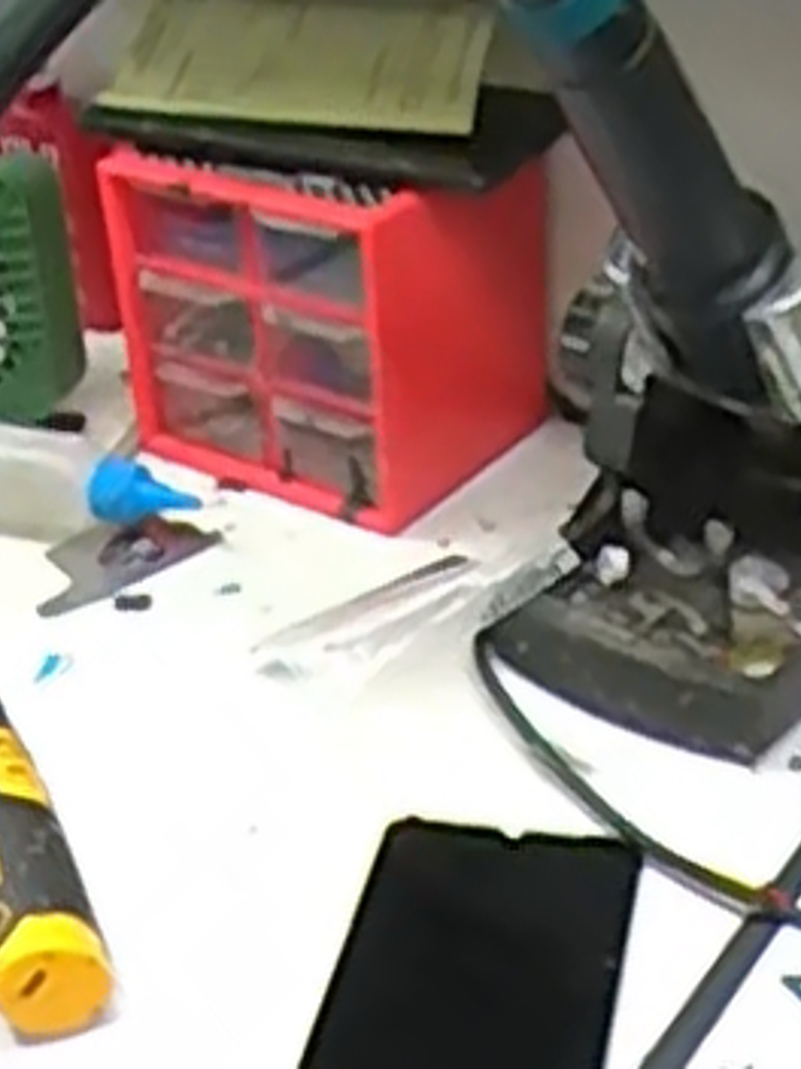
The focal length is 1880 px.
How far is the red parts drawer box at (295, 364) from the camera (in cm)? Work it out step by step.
Edge pixels: (122, 333), (549, 333)
Physical span ≈ 15.5 cm
Span in pixels = 549 − 122 = 427 px
Depth = focal length × physical span / span in pixels = 1880 × 15.5 / 427 = 68.2 cm
